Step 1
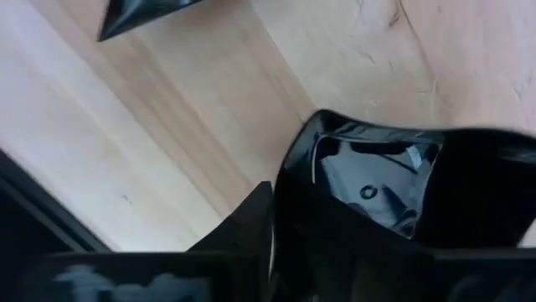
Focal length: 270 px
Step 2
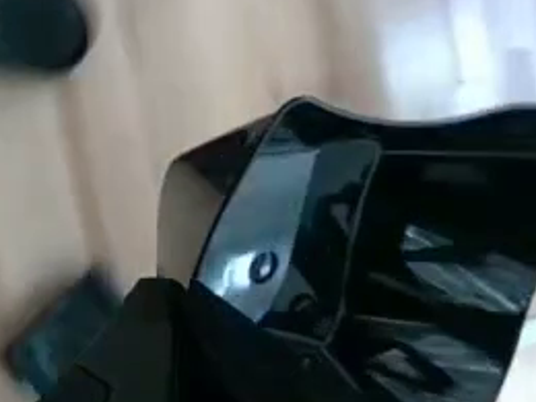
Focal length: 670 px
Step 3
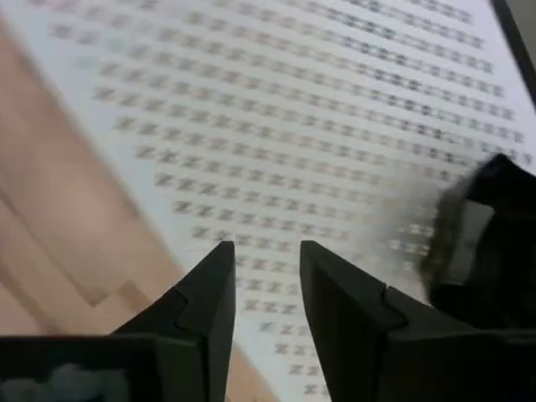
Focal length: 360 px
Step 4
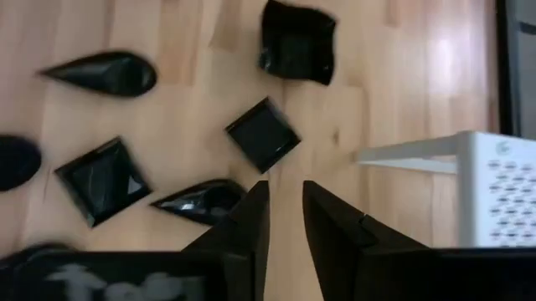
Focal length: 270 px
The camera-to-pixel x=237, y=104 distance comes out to 30.4 centimetres.
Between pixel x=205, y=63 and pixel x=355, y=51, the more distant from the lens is pixel x=355, y=51.
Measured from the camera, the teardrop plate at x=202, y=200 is 27.0 centimetres away.
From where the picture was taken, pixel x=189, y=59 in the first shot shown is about 11.2 centimetres away.
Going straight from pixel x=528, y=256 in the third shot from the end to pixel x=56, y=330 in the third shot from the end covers 20.8 centimetres.
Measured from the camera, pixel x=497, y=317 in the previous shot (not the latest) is 20.5 centimetres away.
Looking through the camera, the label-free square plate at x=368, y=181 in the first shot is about 11.4 centimetres away.
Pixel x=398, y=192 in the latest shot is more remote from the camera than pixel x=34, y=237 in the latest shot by 10.8 centimetres.
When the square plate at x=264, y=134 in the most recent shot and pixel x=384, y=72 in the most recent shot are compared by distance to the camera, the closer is the square plate at x=264, y=134 in the most recent shot.
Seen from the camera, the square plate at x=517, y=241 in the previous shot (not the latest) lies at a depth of 21.1 centimetres.
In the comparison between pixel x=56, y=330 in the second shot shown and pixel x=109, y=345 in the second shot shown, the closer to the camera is pixel x=109, y=345 in the second shot shown.
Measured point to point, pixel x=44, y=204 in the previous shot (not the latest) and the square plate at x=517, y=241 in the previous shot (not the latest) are 34.0 centimetres apart.
